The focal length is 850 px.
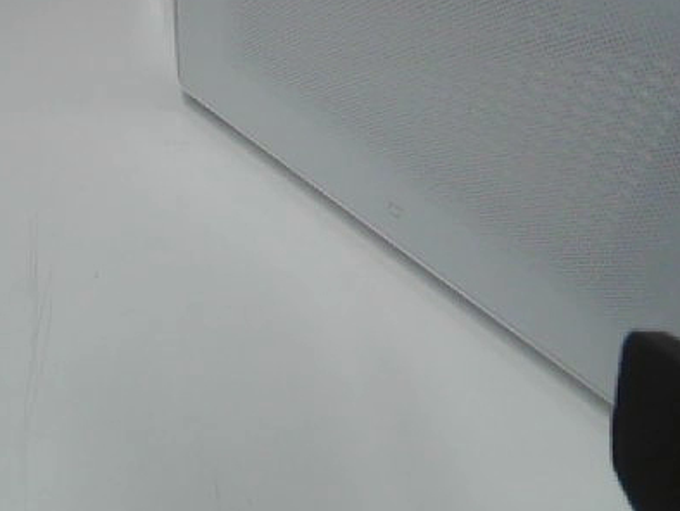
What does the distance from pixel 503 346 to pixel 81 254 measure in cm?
23.1

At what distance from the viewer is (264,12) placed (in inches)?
17.07

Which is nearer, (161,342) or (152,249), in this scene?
(161,342)

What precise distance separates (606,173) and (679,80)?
0.178 feet

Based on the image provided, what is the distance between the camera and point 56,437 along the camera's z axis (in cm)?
39.6

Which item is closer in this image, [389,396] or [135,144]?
[389,396]

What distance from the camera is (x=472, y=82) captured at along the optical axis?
14.23 inches

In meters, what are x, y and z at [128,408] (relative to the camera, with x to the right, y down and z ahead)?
(-0.101, 0.073, 0.409)

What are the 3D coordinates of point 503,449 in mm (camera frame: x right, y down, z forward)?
(76, 91, 415)

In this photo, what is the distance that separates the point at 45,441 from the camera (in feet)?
1.295

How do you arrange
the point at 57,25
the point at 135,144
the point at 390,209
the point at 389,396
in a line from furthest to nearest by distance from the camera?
the point at 57,25, the point at 135,144, the point at 390,209, the point at 389,396

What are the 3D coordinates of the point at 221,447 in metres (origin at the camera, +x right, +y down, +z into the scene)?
(-0.055, 0.089, 0.401)

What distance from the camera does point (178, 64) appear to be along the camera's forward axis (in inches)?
20.61

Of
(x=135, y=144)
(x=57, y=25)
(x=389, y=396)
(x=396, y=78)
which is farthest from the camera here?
(x=57, y=25)

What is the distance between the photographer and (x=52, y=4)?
1.977 feet

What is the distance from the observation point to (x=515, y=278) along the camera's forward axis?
1.378ft

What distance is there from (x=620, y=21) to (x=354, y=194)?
20.5cm

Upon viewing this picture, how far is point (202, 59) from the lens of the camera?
0.502m

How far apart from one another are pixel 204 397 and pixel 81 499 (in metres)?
0.072

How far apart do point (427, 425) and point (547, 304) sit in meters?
0.081

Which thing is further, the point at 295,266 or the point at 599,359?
the point at 295,266

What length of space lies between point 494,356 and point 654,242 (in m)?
0.126

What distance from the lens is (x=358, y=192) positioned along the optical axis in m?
0.472
